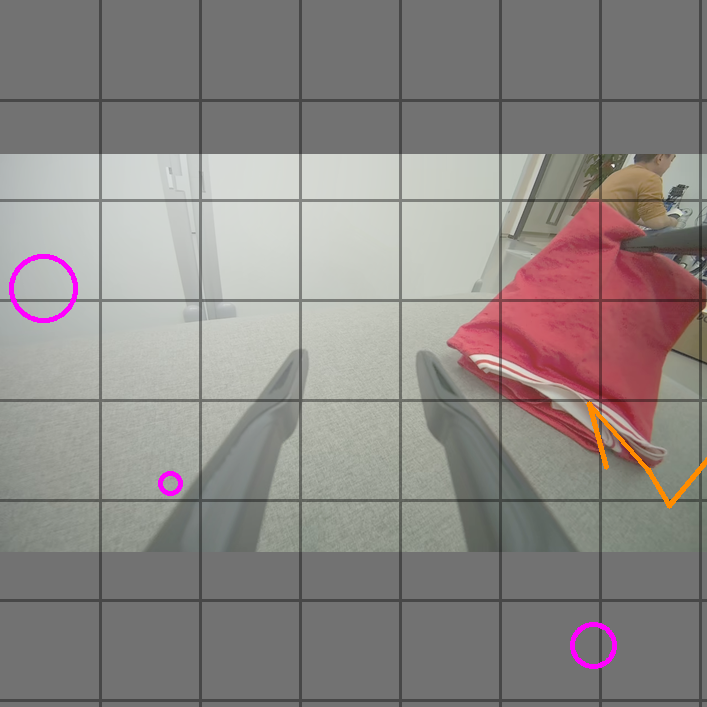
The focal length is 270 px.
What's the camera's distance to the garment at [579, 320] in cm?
24.4 cm
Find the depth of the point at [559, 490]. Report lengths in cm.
18.9 cm
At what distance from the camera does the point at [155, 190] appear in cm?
46.7 cm
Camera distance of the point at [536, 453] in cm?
21.2 cm
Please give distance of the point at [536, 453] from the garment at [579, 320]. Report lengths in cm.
13.1 cm
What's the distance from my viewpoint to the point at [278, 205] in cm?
58.5 cm
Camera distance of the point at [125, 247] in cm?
48.4 cm
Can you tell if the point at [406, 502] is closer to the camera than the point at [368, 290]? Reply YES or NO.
YES
